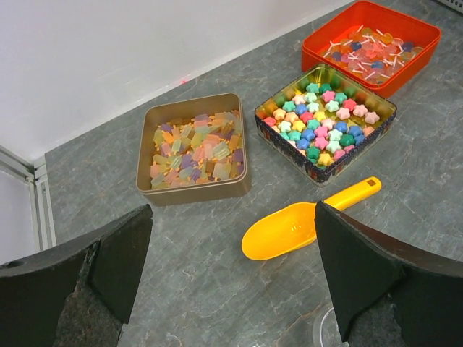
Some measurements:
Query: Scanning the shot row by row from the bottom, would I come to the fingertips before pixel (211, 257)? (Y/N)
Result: N.
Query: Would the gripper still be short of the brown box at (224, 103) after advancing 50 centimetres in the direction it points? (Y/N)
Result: N
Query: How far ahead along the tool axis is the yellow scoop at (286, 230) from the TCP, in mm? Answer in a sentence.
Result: Ignoring sideways offset, the yellow scoop at (286, 230) is ahead of the fingertips along the approach axis by 122 millimetres.
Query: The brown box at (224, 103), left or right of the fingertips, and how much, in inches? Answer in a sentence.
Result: For the fingers to line up with the brown box at (224, 103), the hand should shift 0.7 inches left.
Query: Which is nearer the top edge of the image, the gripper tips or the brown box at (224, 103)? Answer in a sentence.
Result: The brown box at (224, 103) is closer to the top edge than the gripper tips.
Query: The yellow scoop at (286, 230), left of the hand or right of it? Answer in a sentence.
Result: The side of the gripper that the yellow scoop at (286, 230) is on is the right.
